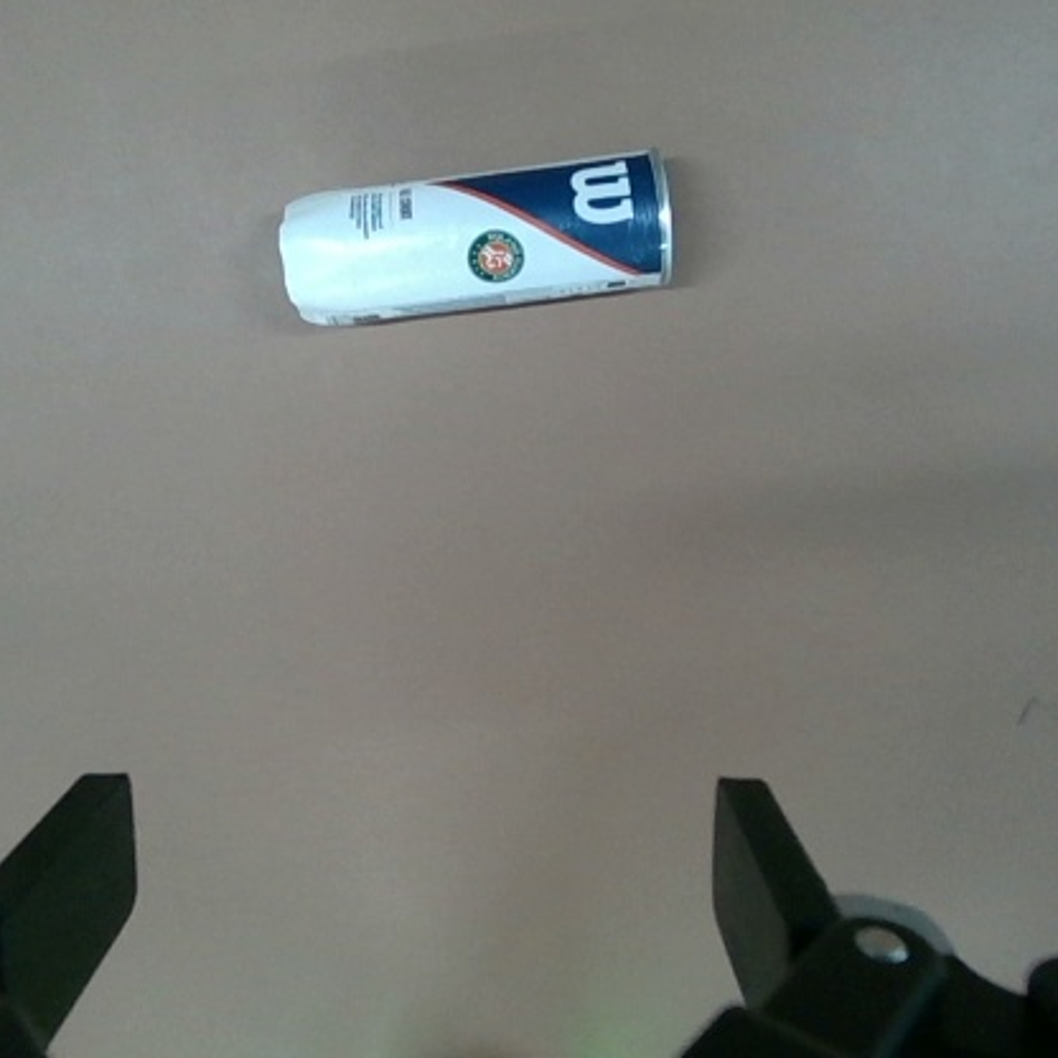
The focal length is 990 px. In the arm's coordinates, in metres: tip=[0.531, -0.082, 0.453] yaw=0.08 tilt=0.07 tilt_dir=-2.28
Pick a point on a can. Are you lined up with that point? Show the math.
Can: pixel (570, 230)
Spot straight below the gripper: (508, 456)
Error right in the image ~ 0.038 m
Error up in the image ~ 0.130 m
Image right, in the arm's axes = (cos(yaw), sin(yaw)) = (cos(0.08), sin(0.08)) = (0.997, 0.080)
Image up, in the arm's axes = (-sin(yaw), cos(yaw)) = (-0.080, 0.997)
Move = error right * image right + error up * image up = 0.038 * (0.997, 0.080) + 0.130 * (-0.080, 0.997) = (0.027, 0.133) m
New position = tip + move = (0.531, -0.082) + (0.027, 0.133) = (0.558, 0.051) m
Distance to move = sqrt(0.027**2 + 0.133**2) = 0.136 m
Lined up (within 0.02 m)? 0.136 >= 0.02, so no
